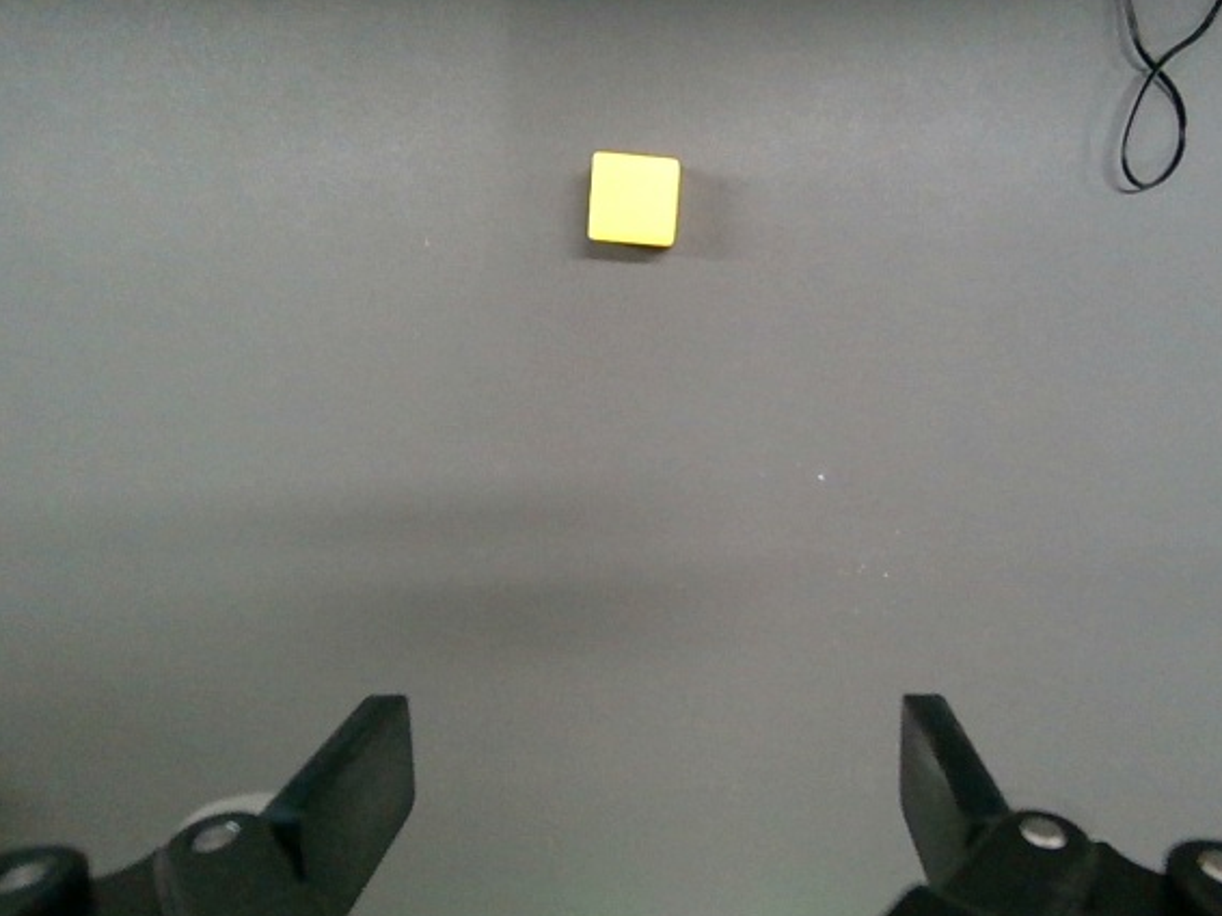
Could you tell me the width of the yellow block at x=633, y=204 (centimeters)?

Around 5.0 centimetres, I'd say.

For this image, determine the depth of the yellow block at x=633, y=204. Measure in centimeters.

49.0 centimetres from the camera.

